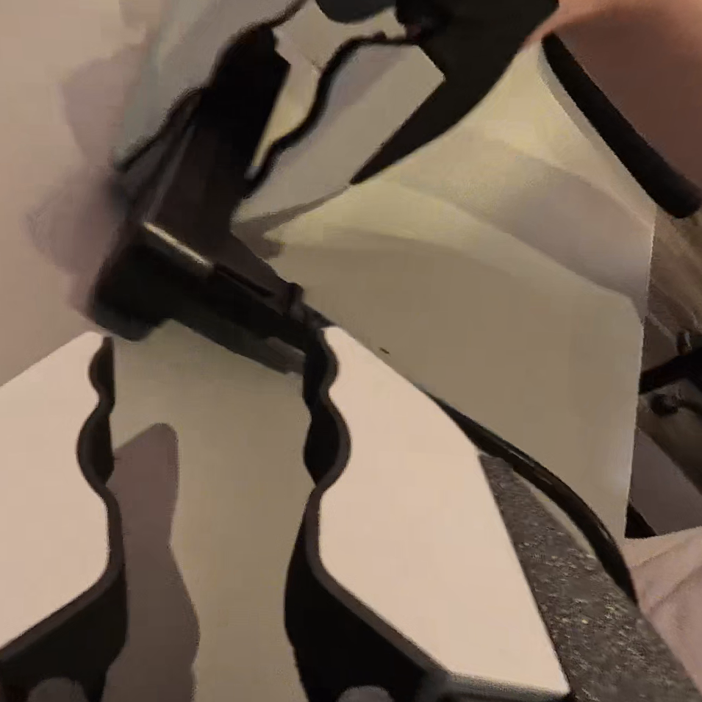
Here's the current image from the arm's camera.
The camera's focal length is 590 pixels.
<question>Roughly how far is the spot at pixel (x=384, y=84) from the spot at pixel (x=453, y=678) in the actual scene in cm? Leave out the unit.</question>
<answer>16.9</answer>
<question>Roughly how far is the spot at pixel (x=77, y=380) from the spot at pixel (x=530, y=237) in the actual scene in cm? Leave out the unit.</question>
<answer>32.2</answer>
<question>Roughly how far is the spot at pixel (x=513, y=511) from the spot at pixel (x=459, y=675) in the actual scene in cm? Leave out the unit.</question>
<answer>2.8</answer>
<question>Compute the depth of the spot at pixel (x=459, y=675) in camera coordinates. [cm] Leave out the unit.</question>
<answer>6.5</answer>
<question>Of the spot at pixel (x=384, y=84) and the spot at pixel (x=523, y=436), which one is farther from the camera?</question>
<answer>spot at pixel (x=523, y=436)</answer>
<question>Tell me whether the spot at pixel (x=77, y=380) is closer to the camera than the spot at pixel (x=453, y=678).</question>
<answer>No</answer>
